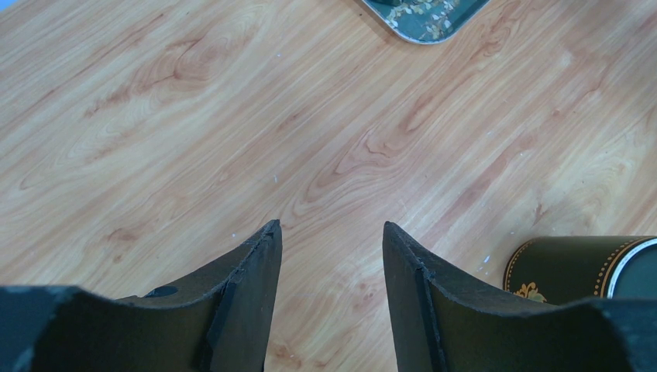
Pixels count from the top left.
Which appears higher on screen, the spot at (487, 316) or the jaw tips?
The jaw tips are higher in the 2D image.

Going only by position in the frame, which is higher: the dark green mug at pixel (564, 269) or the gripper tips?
The gripper tips are higher in the frame.

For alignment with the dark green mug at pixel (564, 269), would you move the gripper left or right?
The dark green mug at pixel (564, 269)? right.

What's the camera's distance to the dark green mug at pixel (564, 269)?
The camera is 255 millimetres from the dark green mug at pixel (564, 269).

